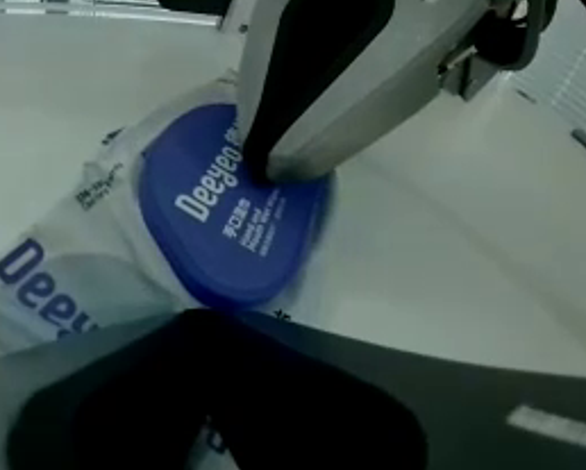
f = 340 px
So how far away from us is the surface at (448, 10) in this picture (cm)? Just the number.
10.2
So how far away from us is the surface at (339, 232) in this picture (cm)? Just the number.
19.8
So how far away from us is the surface at (321, 85) in this picture (cm)? Just the number.
11.7
So how far away from us is the surface at (101, 78) in this picture (cm)? Just the number.
19.4
So how far away from us is the surface at (191, 287) in this picture (cm)? Just the number.
10.1
So how far away from us is the surface at (400, 189) in this picture (cm)? Just the number.
25.2
